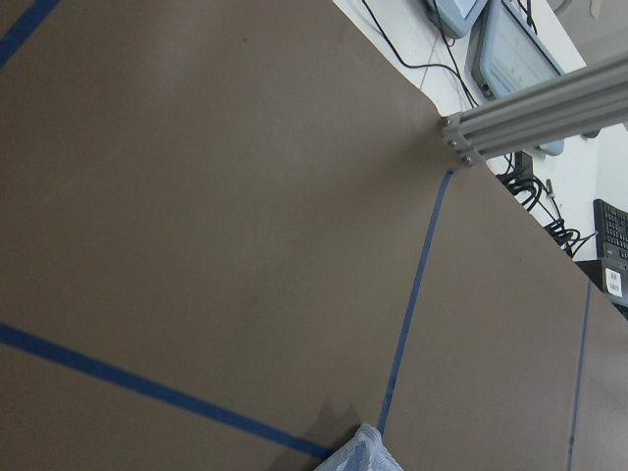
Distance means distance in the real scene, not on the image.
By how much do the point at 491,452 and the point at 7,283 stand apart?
494 mm

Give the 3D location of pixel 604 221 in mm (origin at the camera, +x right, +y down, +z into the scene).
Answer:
(590, -34, 924)

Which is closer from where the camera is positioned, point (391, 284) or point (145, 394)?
point (145, 394)

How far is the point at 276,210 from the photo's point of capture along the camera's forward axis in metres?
0.356

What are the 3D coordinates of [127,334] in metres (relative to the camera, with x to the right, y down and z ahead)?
(-0.115, 0.059, 0.281)

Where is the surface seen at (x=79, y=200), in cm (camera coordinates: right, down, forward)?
(-14.0, -2.2, 27.2)

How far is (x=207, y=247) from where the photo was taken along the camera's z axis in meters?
0.319

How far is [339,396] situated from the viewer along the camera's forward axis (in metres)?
0.378

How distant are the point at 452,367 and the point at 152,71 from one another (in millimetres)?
390

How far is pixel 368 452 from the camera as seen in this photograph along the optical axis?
38.4 centimetres

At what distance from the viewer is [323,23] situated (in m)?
0.402

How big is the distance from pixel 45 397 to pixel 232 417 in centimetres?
11.9

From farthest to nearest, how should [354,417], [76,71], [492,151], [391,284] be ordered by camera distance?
[492,151] → [391,284] → [354,417] → [76,71]

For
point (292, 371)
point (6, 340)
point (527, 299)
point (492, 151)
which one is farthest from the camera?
point (527, 299)

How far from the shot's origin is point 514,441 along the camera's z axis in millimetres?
537

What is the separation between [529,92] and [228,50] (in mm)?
289

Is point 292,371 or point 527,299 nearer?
point 292,371

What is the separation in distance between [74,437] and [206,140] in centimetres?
20.3

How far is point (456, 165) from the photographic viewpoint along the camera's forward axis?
50.5 centimetres

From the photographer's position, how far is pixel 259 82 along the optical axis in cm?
35.6

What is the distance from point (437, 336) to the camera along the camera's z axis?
46.1 centimetres

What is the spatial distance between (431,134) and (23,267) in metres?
0.386

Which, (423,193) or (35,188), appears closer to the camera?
(35,188)
